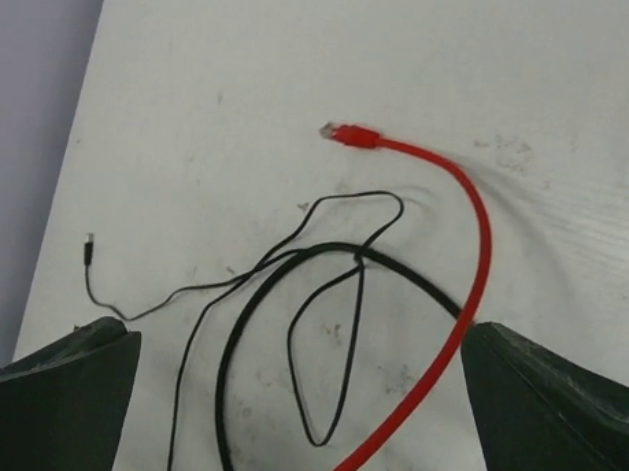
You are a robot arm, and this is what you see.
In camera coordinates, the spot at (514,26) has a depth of 33.5 cm.
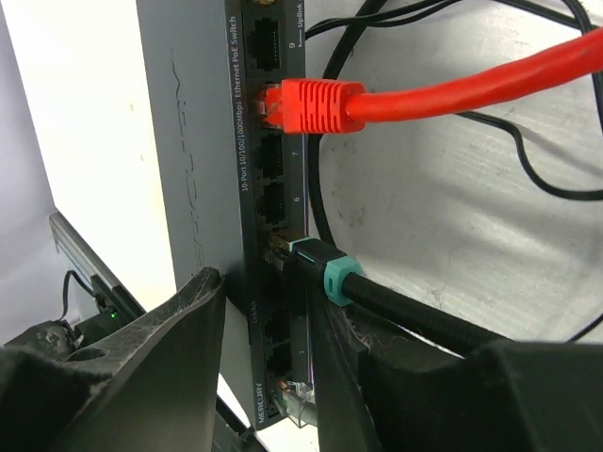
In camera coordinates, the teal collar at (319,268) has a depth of 10.4 cm.
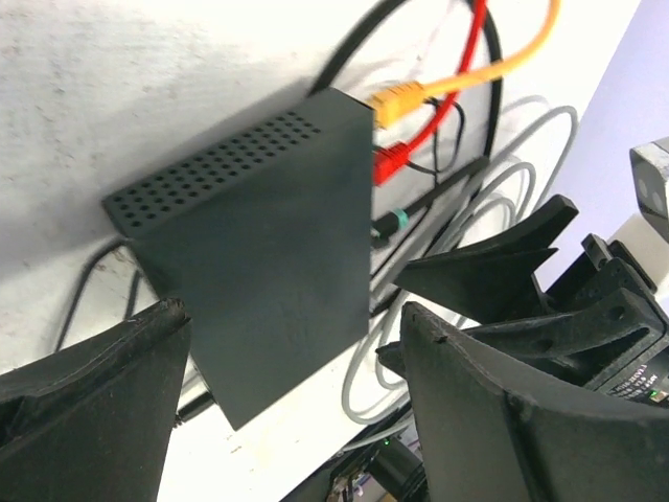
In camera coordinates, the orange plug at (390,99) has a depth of 18.5 cm.
